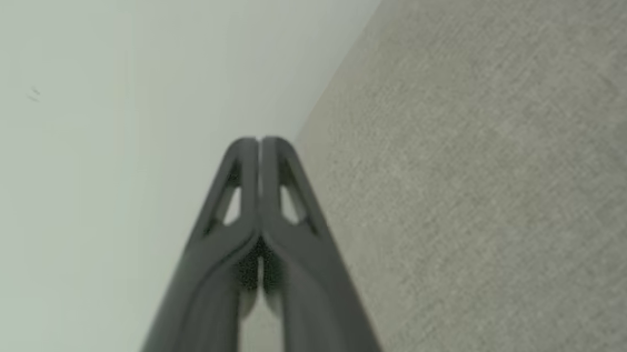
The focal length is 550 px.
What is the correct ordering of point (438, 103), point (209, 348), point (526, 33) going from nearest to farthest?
point (209, 348) < point (526, 33) < point (438, 103)

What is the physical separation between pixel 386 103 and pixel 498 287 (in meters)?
0.139

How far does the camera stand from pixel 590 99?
0.187m

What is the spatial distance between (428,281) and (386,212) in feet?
0.165

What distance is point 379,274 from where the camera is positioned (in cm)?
26.7

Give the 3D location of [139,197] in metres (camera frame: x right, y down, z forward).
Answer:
(-0.234, 0.029, 0.715)

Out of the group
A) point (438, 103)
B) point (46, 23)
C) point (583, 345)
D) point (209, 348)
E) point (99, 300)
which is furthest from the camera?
point (99, 300)

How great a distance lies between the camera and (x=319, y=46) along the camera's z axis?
0.610 metres

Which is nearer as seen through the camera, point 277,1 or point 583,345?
point 583,345

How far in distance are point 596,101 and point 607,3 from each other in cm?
3.6

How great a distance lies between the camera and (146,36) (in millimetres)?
573

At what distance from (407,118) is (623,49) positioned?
117 millimetres

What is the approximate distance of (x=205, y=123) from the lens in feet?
2.148

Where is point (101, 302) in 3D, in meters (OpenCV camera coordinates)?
(-0.332, 0.199, 0.841)

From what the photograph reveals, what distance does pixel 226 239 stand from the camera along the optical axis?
0.081m

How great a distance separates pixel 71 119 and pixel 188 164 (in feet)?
0.507

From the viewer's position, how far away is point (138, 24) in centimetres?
56.4

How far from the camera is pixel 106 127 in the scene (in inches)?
25.23

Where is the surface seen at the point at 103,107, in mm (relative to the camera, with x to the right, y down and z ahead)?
(-250, -82, 622)

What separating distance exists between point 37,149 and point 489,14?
1.913 feet

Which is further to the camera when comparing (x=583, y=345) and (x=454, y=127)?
(x=454, y=127)

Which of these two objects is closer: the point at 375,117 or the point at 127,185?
the point at 375,117

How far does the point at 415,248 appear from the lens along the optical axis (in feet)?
0.810
